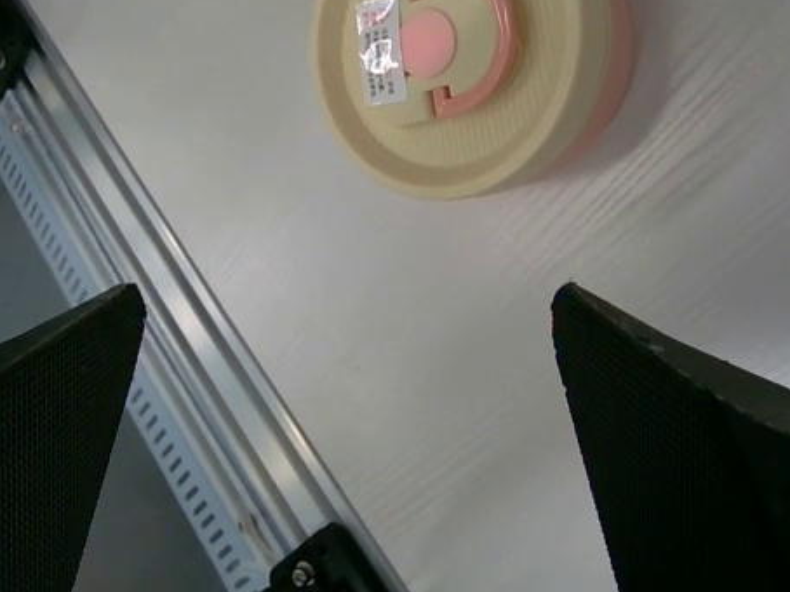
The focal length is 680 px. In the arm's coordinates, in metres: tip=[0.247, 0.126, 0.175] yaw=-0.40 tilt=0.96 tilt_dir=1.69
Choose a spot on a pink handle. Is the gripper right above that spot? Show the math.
Pink handle: at (448, 105)
Going straight down, the gripper lands at: (577, 233)
Offset right in the picture ≈ -0.030 m
Offset up in the picture ≈ 0.049 m
Picture right, in the arm's axes = (cos(yaw), sin(yaw)) = (cos(-0.40), sin(-0.40)) = (0.921, -0.389)
Picture up, in the arm's axes = (-sin(yaw), cos(yaw)) = (0.389, 0.921)
Move = offset right * picture right + offset up * picture up = -0.030 * (0.921, -0.389) + 0.049 * (0.389, 0.921) = (-0.009, 0.057) m
Target = tip + move = (0.247, 0.126) + (-0.009, 0.057) = (0.238, 0.183) m
Distance to move = sqrt((-0.009)^2 + 0.057^2) = 0.058 m
Lined up (within 0.02 m)? 0.058 >= 0.02, so no
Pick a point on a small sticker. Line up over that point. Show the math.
Small sticker: at (378, 14)
Going straight down, the gripper lands at: (577, 233)
Offset right in the picture ≈ -0.059 m
Offset up in the picture ≈ 0.085 m
Picture right, in the arm's axes = (cos(yaw), sin(yaw)) = (cos(-0.40), sin(-0.40)) = (0.921, -0.389)
Picture up, in the arm's axes = (-sin(yaw), cos(yaw)) = (0.389, 0.921)
Move = offset right * picture right + offset up * picture up = -0.059 * (0.921, -0.389) + 0.085 * (0.389, 0.921) = (-0.021, 0.101) m
Target = tip + move = (0.247, 0.126) + (-0.021, 0.101) = (0.226, 0.227) m
Distance to move = sqrt((-0.021)^2 + 0.101^2) = 0.103 m
Lined up to begin with (within 0.02 m)? 0.103 >= 0.02, so no
